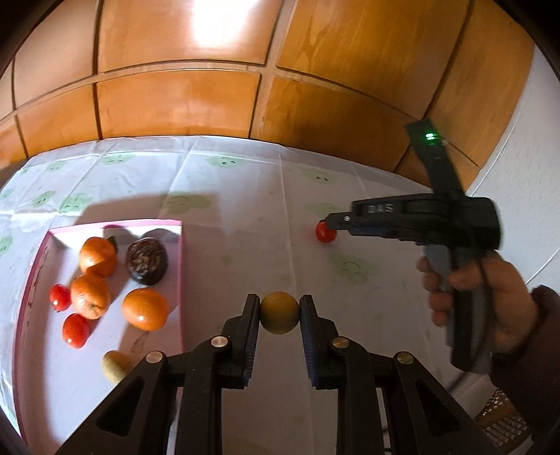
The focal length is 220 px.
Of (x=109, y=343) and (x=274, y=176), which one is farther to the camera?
(x=274, y=176)

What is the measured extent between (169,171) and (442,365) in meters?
0.47

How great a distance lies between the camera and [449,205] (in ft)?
0.36

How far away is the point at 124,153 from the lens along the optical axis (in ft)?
0.96

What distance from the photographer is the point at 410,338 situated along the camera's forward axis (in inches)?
8.07

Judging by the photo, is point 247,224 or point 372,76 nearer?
point 247,224

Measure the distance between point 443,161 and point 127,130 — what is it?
545 mm

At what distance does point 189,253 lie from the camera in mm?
208

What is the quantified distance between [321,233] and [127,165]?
12.69 inches

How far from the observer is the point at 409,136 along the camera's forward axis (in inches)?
5.46

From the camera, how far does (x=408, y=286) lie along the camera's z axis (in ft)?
0.85

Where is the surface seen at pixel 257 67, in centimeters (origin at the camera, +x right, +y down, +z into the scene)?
(-3.8, -32.8, 29.6)

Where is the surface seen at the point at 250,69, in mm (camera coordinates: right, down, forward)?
(-52, -324, 297)

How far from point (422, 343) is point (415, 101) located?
0.49 metres

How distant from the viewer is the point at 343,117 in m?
0.39

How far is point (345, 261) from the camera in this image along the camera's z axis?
10.18 inches

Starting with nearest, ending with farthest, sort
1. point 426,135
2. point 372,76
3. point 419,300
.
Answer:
point 426,135 → point 419,300 → point 372,76

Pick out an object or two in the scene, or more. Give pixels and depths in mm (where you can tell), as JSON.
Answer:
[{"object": "small round yellow fruit", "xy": [279, 312], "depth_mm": 106}, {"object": "yellowish fruit", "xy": [116, 366], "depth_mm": 103}, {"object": "white wall", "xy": [517, 189]}, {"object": "pink tray", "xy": [181, 273], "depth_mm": 164}, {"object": "dark brown fruit", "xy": [147, 260], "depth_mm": 161}]
